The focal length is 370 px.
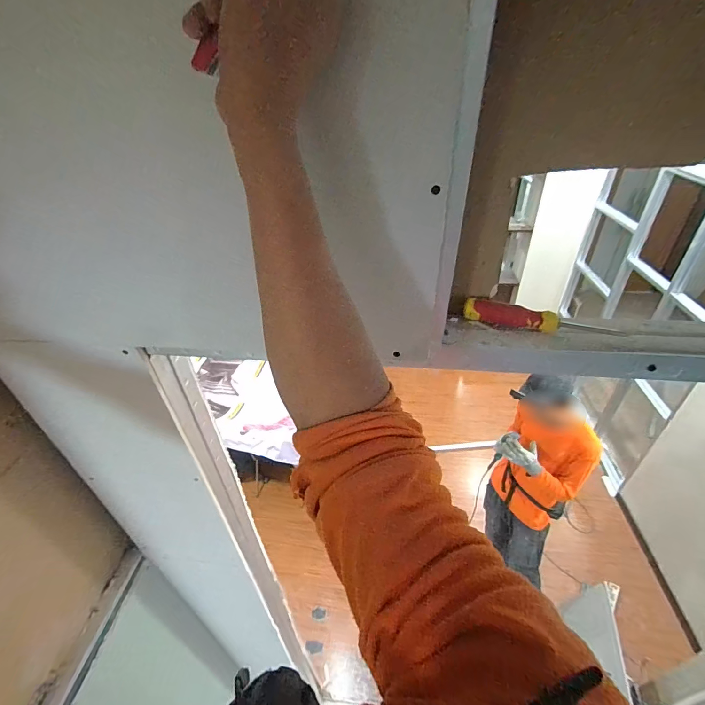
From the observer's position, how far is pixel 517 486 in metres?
1.91

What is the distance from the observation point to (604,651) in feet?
6.58

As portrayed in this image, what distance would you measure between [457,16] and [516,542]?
2.31 meters

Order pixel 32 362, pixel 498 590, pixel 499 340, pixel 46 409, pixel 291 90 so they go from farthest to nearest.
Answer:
pixel 46 409, pixel 32 362, pixel 499 340, pixel 291 90, pixel 498 590

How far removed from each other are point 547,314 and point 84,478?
865 millimetres

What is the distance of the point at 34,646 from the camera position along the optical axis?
675 mm

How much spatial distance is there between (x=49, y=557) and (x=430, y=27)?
97.7 centimetres

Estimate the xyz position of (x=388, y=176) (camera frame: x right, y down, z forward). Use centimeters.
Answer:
(3.2, -15.6, 32.6)

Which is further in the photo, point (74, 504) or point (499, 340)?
point (74, 504)

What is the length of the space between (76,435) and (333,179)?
68.3cm

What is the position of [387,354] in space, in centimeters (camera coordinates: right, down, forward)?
(4.3, 0.3, 44.7)

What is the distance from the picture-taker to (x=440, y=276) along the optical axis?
0.39m

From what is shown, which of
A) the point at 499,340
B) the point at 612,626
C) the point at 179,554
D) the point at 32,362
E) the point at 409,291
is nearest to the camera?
the point at 409,291

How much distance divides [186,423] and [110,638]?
1.874 ft

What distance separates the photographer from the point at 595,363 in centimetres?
42.9

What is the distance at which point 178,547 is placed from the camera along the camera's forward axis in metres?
0.84

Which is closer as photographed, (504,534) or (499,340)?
(499,340)

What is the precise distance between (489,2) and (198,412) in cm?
65.3

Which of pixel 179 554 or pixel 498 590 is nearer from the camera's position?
pixel 498 590

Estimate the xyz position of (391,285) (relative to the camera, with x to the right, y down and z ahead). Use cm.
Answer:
(4.2, -7.1, 39.4)

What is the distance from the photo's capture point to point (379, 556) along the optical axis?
0.697 ft

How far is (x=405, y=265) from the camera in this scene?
37.9 centimetres

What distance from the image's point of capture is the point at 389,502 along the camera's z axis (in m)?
0.23
